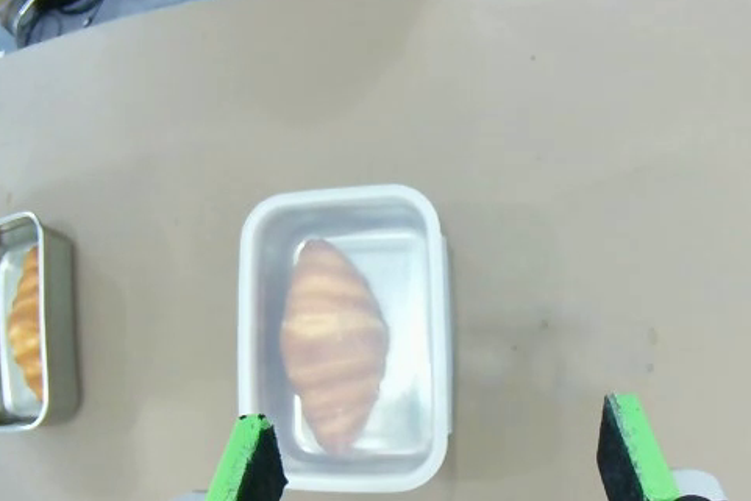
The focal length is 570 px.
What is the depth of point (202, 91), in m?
0.45
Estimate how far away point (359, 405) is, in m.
0.37
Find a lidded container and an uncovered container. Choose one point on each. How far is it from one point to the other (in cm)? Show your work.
Lidded container: pixel (345, 339), depth ≈ 36.1 cm
Uncovered container: pixel (19, 320), depth ≈ 39.2 cm
Offset in the image plane ≈ 29.1 cm
Depth offset = 39.2 - 36.1 = 3.1 cm
Straight-line distance = √(offset in the image plane² + depth offset²) = √(29.1² + 3.1²) = 29.3 cm
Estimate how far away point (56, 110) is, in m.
0.47
